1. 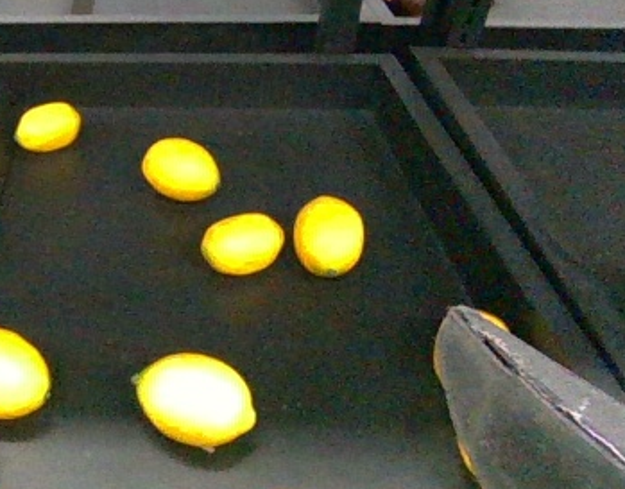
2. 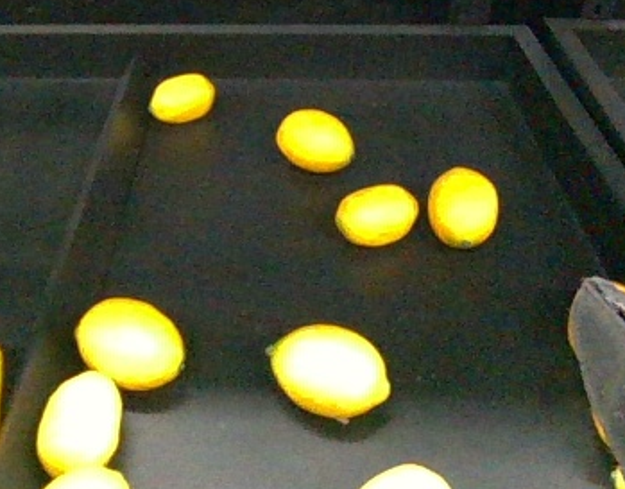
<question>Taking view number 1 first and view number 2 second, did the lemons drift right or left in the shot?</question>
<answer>Right.</answer>
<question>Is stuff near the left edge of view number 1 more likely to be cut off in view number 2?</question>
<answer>No.</answer>
